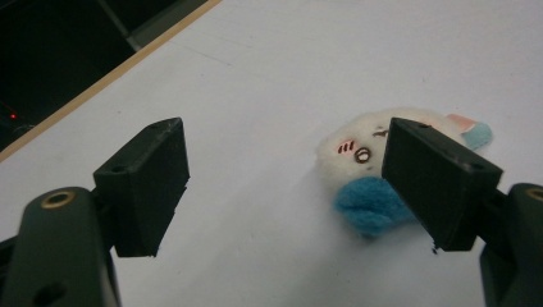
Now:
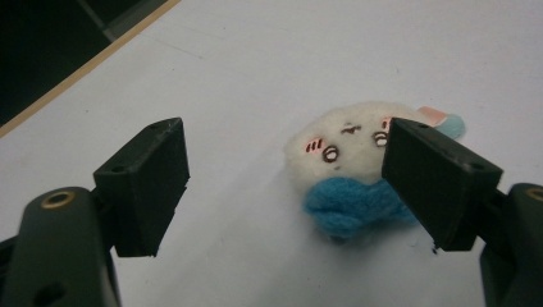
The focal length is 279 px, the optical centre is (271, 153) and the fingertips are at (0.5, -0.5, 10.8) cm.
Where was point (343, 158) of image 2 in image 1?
[375, 159]
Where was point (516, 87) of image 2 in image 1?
out of view
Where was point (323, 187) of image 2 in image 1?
[355, 186]
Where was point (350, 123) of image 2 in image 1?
[381, 127]
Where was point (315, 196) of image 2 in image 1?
[347, 194]
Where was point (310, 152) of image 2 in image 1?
[342, 154]
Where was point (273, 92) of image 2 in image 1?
[301, 98]
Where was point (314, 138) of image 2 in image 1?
[346, 140]
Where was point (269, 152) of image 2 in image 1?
[299, 154]
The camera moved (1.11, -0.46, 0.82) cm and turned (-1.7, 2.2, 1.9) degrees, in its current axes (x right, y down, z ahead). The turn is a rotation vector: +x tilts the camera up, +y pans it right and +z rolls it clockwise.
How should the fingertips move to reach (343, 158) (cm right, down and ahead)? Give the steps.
In image 1: (375, 159)
Lens distortion: small
With the camera's turn undone = (375, 159) rotated by (1.7, -2.2, -1.9) degrees = (363, 147)
Disparity in x = 363 - 343 = 20 px
Pixels from centre = 363 - 271 = 92 px
Depth = (focal length * move right - pixels from centre * move ahead) / disparity = (279 * 1.11 - 92 * 0.82) / 20 = (309.69 - 75.44) / 20 = 234.25 / 20 = 11.7 cm
Right of the camera = (x - centre x) * depth / focal length = (343 - 271) * 11.7 / 279 = 3.0 cm
Down from the camera = (y - centre y) * depth / focal length = (158 - 153) * 11.7 / 279 = 0.2 cm
From the fingertips = (right, down, depth) - fingertips = (3.0, 0.2, 11.7) - (0.5, -0.5, 10.8) = (2.5, 0.7, 0.9) cm
Would closing now pinch that exact spot? maybe
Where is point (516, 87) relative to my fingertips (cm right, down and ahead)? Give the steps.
In image 1: out of view, so can't triangulate
Depth ≈ 14.0 cm
Right of the camera = (x - centre x) * depth / focal length = (516 - 271) * 14.0 / 279 = 12.3 cm
Down from the camera = (y - centre y) * depth / focal length = (87 - 153) * 14.0 / 279 = -3.3 cm
From the fingertips = (right, down, depth) - fingertips = (12.3, -3.3, 14.0) - (0.5, -0.5, 10.8) = (11.8, -2.8, 3.2) cm
Would closing now pinch that exact spot? no
